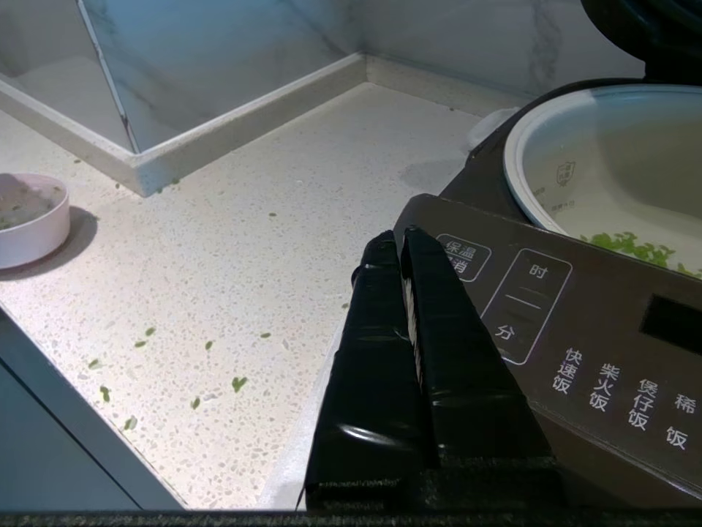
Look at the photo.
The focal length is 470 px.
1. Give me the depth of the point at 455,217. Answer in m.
0.190
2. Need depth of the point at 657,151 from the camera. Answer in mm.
356
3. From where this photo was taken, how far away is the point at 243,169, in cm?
60.0
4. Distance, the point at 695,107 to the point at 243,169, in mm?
467
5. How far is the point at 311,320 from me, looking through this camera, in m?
0.416
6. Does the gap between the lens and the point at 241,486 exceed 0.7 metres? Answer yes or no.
No.
